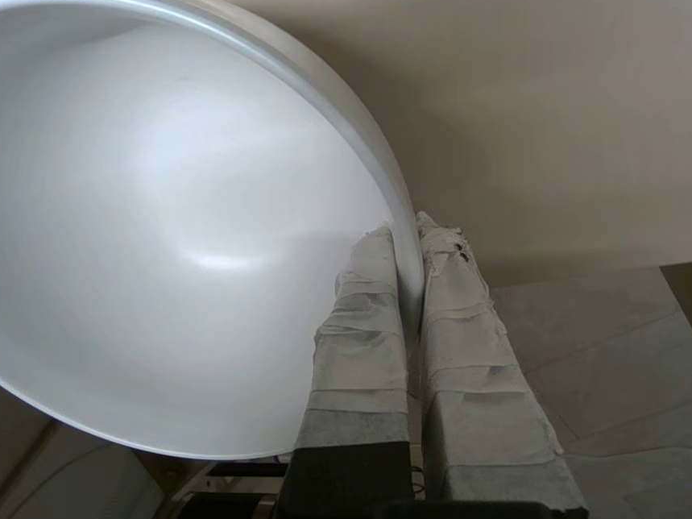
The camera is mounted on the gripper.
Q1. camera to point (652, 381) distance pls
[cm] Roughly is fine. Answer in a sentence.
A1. Measured from the camera, point (652, 381) is 136 cm away.

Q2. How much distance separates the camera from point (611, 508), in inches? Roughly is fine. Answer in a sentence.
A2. Point (611, 508) is at a depth of 65 in.

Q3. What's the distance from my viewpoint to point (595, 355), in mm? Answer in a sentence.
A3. In this image, the depth of point (595, 355) is roughly 1333 mm.

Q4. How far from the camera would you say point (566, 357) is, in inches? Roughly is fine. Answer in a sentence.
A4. Along the camera's viewing axis, point (566, 357) is 53 in out.

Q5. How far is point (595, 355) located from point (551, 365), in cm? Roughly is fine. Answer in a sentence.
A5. The real-world distance between point (595, 355) and point (551, 365) is approximately 11 cm.

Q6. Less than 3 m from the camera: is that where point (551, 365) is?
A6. yes

